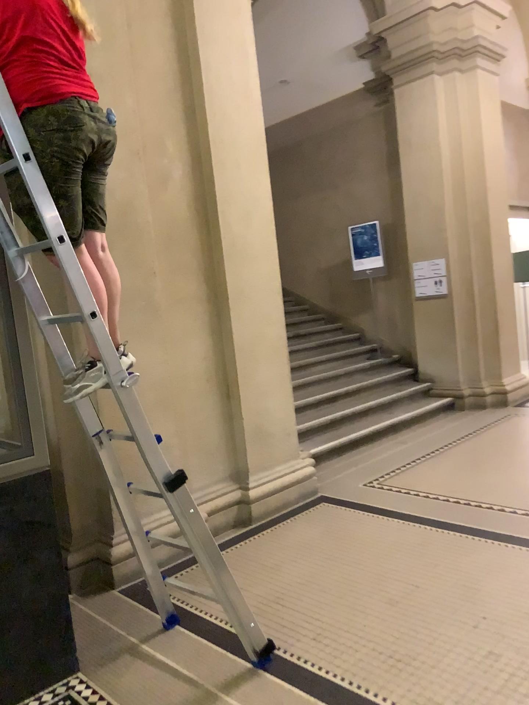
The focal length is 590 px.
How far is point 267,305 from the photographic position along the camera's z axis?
14.3ft

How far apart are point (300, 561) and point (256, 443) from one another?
1.09 meters

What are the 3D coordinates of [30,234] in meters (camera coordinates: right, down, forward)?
(-0.87, -0.43, 2.17)

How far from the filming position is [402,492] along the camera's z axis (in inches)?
171

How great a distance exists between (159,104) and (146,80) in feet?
0.55

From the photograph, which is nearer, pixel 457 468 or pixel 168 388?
pixel 168 388

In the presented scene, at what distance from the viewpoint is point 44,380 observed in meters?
2.56

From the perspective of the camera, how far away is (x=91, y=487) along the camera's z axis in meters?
3.48

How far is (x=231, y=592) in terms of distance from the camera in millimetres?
2393

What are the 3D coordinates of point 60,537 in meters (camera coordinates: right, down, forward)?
(-0.90, 0.82, 2.59)

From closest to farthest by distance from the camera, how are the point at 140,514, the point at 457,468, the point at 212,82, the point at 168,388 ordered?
the point at 140,514 < the point at 168,388 < the point at 212,82 < the point at 457,468

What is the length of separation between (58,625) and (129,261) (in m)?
2.05

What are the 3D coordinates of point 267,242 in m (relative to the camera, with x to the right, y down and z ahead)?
(0.01, -0.81, 4.39)

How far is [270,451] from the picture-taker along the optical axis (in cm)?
441

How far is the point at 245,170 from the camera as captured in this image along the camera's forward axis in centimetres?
418

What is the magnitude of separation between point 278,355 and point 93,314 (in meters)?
2.43

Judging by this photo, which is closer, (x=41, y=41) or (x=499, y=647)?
(x=41, y=41)

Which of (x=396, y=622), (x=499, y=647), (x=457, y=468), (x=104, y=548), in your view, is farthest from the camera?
(x=457, y=468)

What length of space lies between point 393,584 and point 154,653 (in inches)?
49.0

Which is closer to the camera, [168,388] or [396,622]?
[396,622]

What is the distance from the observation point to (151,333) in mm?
3697

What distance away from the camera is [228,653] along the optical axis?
8.54 ft

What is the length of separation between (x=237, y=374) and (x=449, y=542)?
177cm
